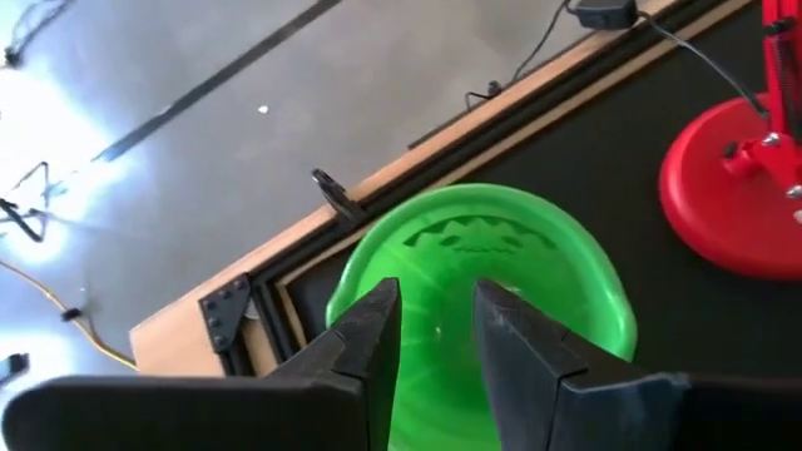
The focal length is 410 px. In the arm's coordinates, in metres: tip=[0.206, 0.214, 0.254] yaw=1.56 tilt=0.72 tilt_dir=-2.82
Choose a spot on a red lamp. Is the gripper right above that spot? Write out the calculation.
Red lamp: at (731, 173)
Spot straight below the gripper: (500, 345)
Offset right in the image ≈ 0.185 m
Offset up in the image ≈ 0.121 m
Image right, in the arm's axes = (cos(yaw), sin(yaw)) = (cos(1.56), sin(1.56)) = (0.011, 1.000)
Image up, in the arm's axes = (-sin(yaw), cos(yaw)) = (-1.000, 0.011)
Move = offset right × image right + offset up × image up = 0.185 × (0.011, 1.000) + 0.121 × (-1.000, 0.011) = (-0.119, 0.186) m
Target = tip + move = (0.206, 0.214) + (-0.119, 0.186) = (0.087, 0.400) m
Length of the move = √((-0.119)² + 0.186²) = 0.221 m
Lined up (within 0.02 m)? 0.221 ≥ 0.02, so no
